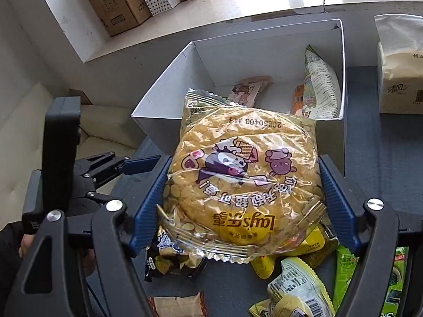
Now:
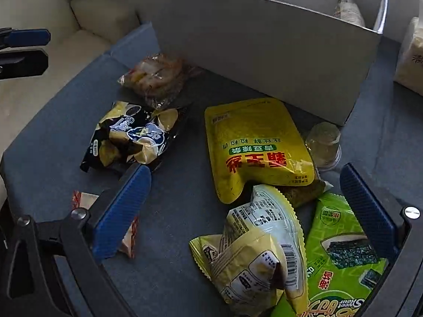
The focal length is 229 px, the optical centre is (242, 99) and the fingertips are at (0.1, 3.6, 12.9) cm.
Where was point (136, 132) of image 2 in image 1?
[179, 244]
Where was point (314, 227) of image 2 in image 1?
[338, 273]
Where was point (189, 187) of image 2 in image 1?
[235, 273]
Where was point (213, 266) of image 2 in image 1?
out of view
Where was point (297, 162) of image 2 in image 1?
[307, 236]
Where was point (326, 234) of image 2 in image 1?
[349, 275]
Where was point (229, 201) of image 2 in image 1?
[266, 277]
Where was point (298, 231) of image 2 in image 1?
[319, 285]
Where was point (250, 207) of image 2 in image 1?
[280, 280]
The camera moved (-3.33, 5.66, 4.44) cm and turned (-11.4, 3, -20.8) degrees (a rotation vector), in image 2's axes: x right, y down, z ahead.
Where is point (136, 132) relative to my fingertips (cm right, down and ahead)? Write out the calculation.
In image 1: (179, 244)
Lens distortion: too large to triangulate
Estimated depth ≈ 20.9 cm
Right of the camera ≈ -10.6 cm
Down from the camera ≈ 3.3 cm
Offset = (right, down, depth) - fingertips = (-10.6, 3.3, 20.9) - (0.1, 3.6, 12.9) = (-10.7, -0.3, 8.0) cm
Between the fingers? no
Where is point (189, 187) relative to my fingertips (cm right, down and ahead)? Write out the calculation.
In image 1: (235, 273)
Lens distortion: too large to triangulate
Estimated depth ≈ 19.8 cm
Right of the camera ≈ -4.9 cm
Down from the camera ≈ 8.2 cm
Offset = (right, down, depth) - fingertips = (-4.9, 8.2, 19.8) - (0.1, 3.6, 12.9) = (-5.0, 4.6, 6.9) cm
Between the fingers? no
